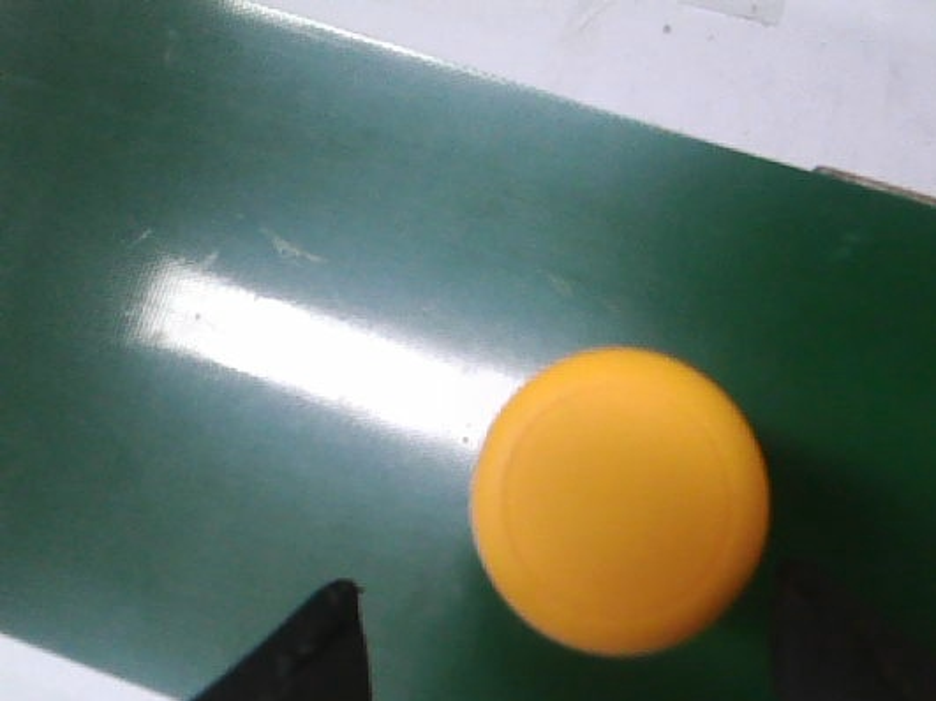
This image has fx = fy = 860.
What two moves in the plane at right angles to the fingers would put the TCP in line with the yellow button at <623, 497>, in centimetres? Answer in JSON. Positive means right and up.
Answer:
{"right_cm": 0.6, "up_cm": 2.0}
Move the jaws to point at the dark green belt at <267, 212>: how far each way, in centimetres? Answer in JSON. Count right and up as positive.
Answer:
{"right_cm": -6.5, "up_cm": 4.4}
So how far away from us is the yellow button at <623, 497> in this picture, in centimetres? Answer in JSON.
Answer:
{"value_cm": 11.2}
What's the approach-axis offset to the dark green belt at <267, 212> from the fingertips, in centimetres? Answer in JSON.
Answer:
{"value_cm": 9.3}
